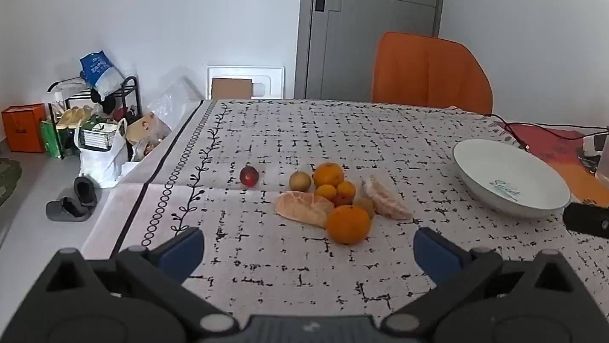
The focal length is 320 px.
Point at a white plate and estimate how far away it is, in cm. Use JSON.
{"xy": [502, 174], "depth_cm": 45.5}
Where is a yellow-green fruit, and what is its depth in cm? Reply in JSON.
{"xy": [300, 182], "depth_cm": 38.3}
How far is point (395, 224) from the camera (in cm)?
34.7
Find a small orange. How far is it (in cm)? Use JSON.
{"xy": [348, 227], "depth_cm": 30.7}
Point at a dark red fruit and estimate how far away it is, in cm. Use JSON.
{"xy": [248, 174], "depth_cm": 38.2}
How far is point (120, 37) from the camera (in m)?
1.62
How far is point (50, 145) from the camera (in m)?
1.65
